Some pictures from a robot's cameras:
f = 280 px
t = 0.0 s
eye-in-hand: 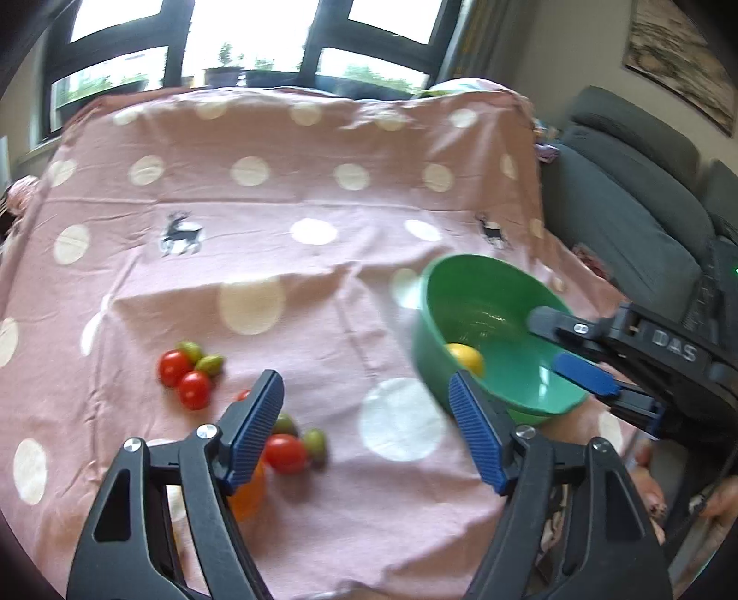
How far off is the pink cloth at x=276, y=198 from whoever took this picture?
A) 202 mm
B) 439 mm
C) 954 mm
B) 439 mm

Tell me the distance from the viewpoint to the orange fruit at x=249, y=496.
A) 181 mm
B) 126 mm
B) 126 mm

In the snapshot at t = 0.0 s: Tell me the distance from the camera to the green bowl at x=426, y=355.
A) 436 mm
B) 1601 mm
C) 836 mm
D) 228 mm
D) 228 mm

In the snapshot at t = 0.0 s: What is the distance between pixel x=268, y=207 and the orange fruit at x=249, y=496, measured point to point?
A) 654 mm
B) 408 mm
B) 408 mm

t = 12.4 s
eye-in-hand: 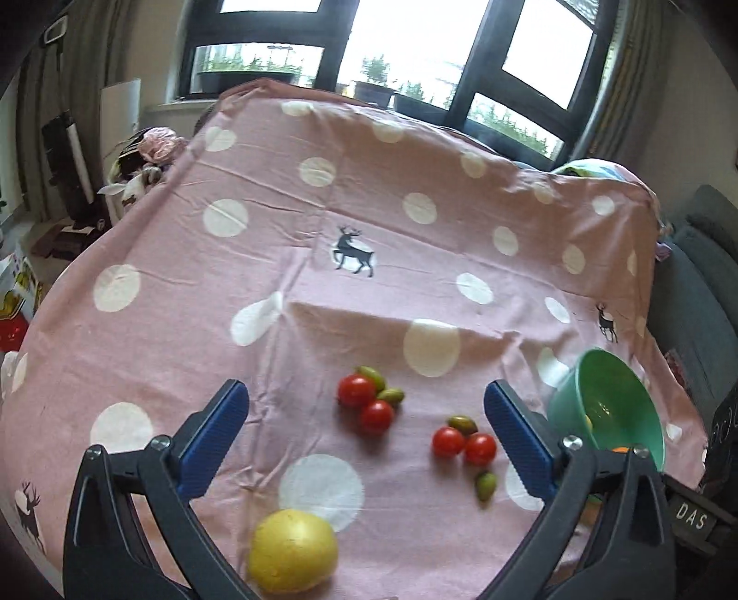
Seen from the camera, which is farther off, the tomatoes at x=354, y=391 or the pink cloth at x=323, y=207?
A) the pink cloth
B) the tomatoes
A) the pink cloth

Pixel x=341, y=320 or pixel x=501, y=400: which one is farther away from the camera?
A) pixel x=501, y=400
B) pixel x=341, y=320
B) pixel x=341, y=320

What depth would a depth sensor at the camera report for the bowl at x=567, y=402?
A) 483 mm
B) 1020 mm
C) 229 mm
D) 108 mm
C) 229 mm

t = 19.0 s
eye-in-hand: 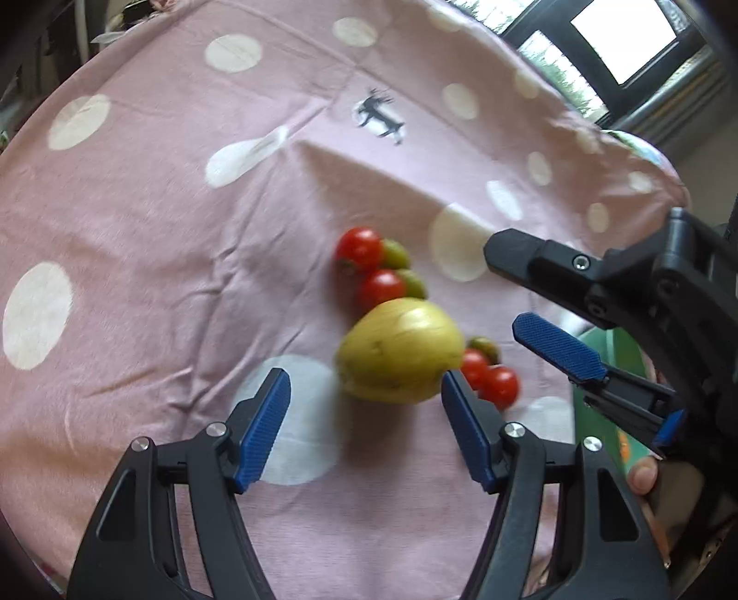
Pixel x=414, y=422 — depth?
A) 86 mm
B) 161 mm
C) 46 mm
B) 161 mm

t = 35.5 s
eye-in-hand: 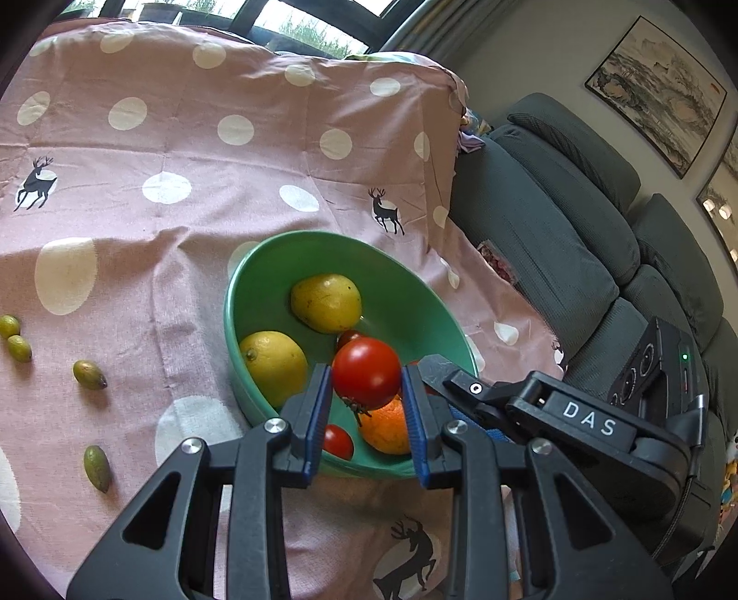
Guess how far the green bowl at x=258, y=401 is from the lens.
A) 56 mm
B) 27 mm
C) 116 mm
C) 116 mm

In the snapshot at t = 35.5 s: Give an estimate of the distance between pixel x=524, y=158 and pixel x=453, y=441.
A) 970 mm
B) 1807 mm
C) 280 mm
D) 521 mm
A) 970 mm

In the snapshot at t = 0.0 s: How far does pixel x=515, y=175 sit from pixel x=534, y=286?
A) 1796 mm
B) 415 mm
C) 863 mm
B) 415 mm

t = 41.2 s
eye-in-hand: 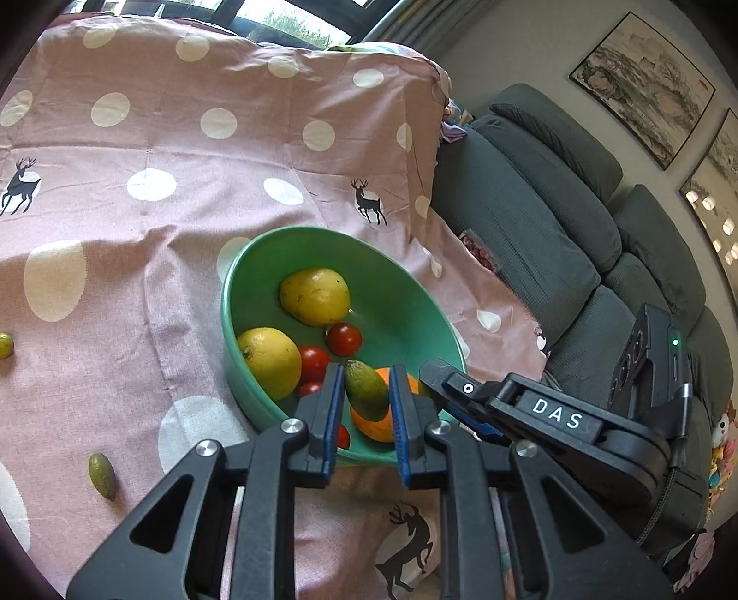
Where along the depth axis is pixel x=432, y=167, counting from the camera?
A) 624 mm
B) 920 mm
A) 624 mm

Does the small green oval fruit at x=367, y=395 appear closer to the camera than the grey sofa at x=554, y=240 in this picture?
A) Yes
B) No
A) Yes

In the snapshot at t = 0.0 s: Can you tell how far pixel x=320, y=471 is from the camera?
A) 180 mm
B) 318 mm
A) 180 mm

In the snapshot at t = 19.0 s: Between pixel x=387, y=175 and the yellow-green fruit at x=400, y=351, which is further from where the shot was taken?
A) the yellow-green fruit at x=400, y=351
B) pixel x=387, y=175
B) pixel x=387, y=175

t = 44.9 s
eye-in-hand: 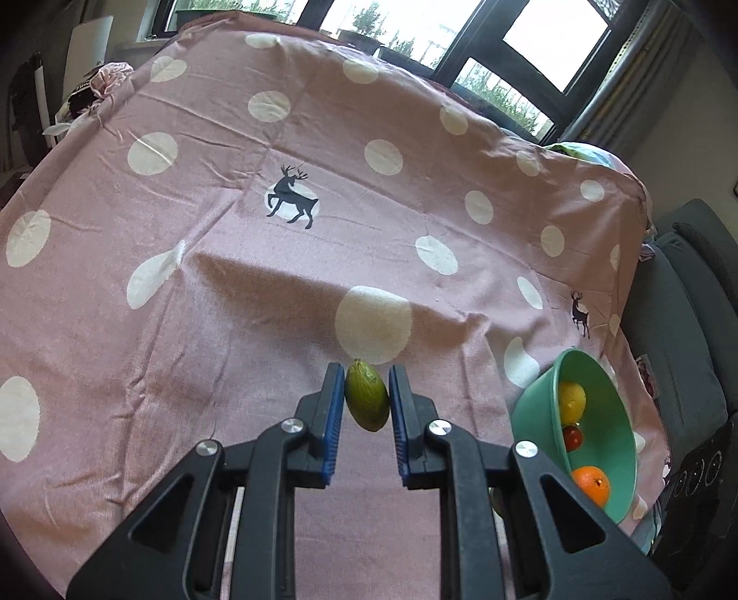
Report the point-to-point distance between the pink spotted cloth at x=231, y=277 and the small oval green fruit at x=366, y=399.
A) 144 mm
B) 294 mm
A) 144 mm

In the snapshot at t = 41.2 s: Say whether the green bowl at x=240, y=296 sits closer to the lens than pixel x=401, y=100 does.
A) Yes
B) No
A) Yes

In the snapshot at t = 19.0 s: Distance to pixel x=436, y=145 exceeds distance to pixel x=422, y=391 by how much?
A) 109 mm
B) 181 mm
B) 181 mm

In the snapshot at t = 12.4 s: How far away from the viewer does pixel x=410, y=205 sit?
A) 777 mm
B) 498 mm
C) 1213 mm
B) 498 mm

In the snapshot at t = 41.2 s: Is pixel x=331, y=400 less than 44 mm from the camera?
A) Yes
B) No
B) No

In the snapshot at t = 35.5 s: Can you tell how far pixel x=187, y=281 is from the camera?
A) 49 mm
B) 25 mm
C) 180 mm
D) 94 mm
C) 180 mm

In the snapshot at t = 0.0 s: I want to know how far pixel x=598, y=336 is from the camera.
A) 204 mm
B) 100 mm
B) 100 mm

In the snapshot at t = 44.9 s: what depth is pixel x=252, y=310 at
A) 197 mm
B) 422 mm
A) 197 mm

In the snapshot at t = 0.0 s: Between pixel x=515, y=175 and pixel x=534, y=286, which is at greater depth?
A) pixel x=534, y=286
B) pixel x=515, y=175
B) pixel x=515, y=175

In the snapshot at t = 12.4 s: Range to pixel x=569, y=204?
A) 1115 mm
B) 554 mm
B) 554 mm

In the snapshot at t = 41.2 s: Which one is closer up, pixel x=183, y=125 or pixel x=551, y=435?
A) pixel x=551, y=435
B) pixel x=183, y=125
A) pixel x=551, y=435

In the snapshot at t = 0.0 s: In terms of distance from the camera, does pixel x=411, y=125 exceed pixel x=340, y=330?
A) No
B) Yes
B) Yes

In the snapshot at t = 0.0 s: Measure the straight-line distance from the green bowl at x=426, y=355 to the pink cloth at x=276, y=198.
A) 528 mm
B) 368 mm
B) 368 mm

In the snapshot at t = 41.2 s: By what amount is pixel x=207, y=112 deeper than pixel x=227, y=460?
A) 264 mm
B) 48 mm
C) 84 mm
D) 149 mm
A) 264 mm

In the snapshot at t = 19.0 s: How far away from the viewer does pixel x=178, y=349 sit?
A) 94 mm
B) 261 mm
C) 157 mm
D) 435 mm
A) 94 mm

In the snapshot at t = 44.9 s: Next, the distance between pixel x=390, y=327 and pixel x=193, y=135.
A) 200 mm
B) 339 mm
B) 339 mm

